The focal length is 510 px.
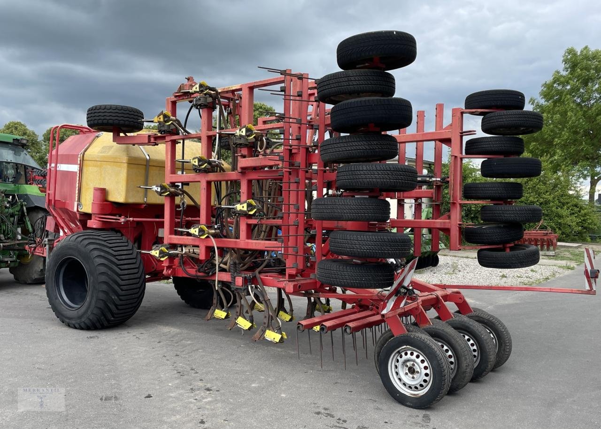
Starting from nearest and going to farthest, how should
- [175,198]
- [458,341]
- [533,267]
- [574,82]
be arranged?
[458,341]
[175,198]
[533,267]
[574,82]

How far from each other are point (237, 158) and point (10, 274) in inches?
296

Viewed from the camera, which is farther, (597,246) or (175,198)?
(597,246)

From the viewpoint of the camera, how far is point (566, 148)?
95.7 feet

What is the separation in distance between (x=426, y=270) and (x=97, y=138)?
28.3 ft

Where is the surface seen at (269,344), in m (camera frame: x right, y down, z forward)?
(-0.34, 1.43, 5.58)

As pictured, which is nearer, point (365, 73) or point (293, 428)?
point (293, 428)

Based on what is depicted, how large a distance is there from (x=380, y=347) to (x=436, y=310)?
2.95 feet

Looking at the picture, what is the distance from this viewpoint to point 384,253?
404cm

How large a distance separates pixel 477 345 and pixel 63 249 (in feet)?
15.5

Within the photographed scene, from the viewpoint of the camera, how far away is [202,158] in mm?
5516

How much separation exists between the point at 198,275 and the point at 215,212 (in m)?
0.83

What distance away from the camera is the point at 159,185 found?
19.1ft

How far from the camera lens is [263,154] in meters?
5.37

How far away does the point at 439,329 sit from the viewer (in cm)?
426

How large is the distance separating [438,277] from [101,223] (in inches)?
300

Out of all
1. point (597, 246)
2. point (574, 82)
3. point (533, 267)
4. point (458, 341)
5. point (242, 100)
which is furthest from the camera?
point (574, 82)

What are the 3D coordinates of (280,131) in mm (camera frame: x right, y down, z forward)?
(-222, -910, 5527)

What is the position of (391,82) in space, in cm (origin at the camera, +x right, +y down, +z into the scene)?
(76, -111, 427)

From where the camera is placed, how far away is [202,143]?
5.71 m

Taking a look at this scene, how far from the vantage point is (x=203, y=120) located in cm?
570

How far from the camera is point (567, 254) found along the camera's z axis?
17.4 m

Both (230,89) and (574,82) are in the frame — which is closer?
(230,89)
